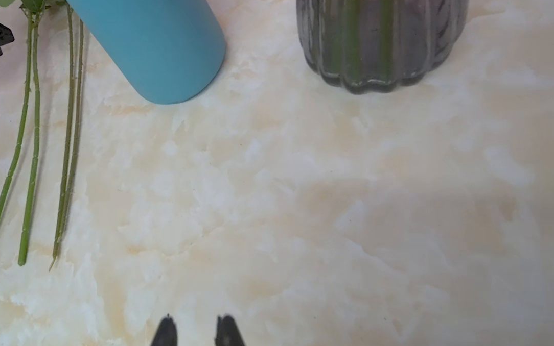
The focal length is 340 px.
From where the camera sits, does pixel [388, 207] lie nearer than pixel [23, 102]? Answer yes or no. Yes
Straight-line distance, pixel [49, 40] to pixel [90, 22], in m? 0.263 m
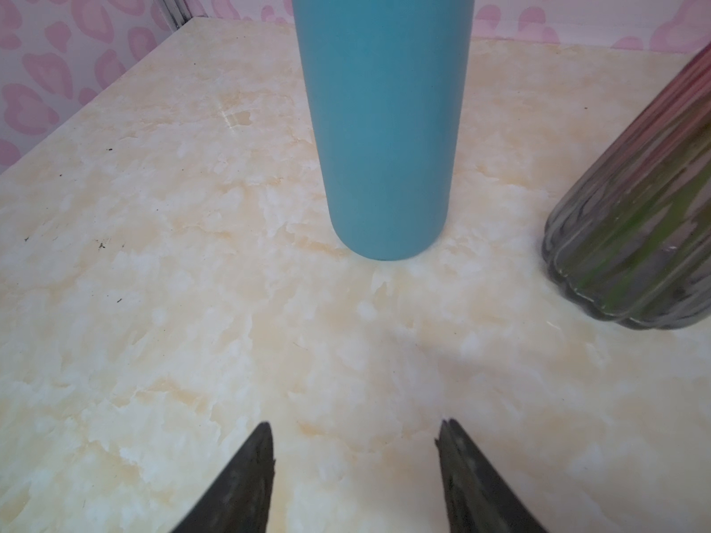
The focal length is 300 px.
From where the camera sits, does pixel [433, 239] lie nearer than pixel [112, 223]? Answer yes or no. Yes
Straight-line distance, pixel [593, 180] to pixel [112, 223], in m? 0.414 m
